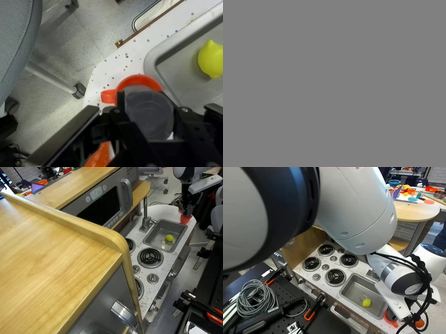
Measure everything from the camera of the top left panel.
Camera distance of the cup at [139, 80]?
19.2cm
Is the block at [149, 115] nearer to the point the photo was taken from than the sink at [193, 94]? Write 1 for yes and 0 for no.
1
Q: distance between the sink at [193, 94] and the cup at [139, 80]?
13.4cm
